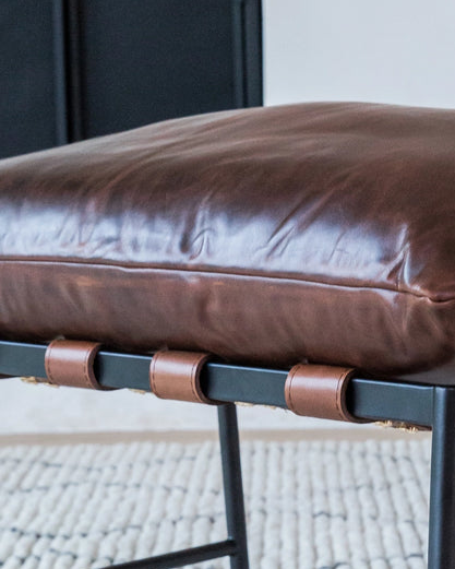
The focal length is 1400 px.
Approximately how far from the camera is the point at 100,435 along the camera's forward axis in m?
2.43

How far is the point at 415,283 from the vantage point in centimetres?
71

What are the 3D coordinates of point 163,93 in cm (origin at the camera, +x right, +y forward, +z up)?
(-12, 263, 36)

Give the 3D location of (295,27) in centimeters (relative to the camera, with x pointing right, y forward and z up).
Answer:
(12, 254, 47)

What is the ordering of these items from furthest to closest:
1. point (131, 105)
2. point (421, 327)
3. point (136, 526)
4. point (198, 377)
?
point (131, 105), point (136, 526), point (198, 377), point (421, 327)

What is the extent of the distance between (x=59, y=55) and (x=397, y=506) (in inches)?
47.5

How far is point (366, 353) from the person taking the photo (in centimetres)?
76

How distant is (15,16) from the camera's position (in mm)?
2632

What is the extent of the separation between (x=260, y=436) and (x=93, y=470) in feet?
1.34

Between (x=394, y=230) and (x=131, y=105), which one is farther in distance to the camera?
(x=131, y=105)

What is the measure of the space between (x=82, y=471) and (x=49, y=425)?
0.41 meters

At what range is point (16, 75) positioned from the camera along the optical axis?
2.65m

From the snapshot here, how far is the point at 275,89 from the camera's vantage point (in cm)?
256

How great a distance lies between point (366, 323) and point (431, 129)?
191mm

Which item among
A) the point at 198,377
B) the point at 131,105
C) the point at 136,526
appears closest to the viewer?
the point at 198,377

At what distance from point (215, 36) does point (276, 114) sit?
5.46ft

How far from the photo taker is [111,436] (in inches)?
95.1

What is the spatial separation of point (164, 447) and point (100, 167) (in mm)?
1328

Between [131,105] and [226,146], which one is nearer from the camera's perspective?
[226,146]

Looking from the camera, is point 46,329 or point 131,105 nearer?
point 46,329

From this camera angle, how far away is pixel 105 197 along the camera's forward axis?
890 millimetres

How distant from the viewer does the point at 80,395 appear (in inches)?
96.6

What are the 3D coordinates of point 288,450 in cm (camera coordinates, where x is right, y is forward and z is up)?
(9, 215, -25)
